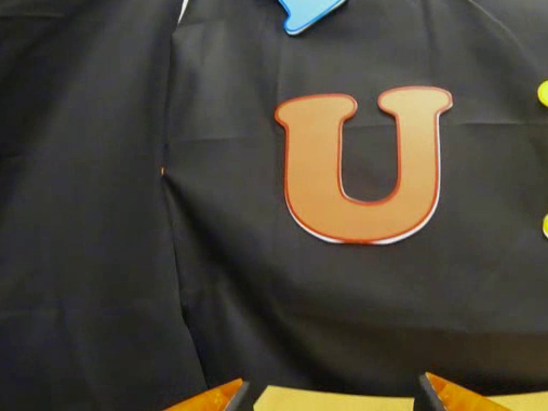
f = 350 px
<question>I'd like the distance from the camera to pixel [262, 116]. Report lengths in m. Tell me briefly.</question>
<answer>The picture puts pixel [262, 116] at a depth of 0.676 metres.</answer>
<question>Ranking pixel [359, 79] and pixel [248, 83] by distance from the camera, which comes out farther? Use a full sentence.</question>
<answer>Of the two, pixel [359, 79] and pixel [248, 83], the farther is pixel [248, 83].</answer>
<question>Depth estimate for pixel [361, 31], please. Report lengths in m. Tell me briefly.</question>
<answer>The distance from the camera to pixel [361, 31] is 0.575 metres.</answer>
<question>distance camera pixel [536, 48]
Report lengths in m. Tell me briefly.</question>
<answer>Measured from the camera, pixel [536, 48] is 0.381 metres away.</answer>
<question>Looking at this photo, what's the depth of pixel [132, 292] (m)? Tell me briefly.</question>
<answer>The z-distance from the camera to pixel [132, 292] is 0.674 metres.</answer>
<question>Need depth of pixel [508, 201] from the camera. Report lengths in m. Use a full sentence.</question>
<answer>From the look of it, pixel [508, 201] is 0.433 metres from the camera.</answer>
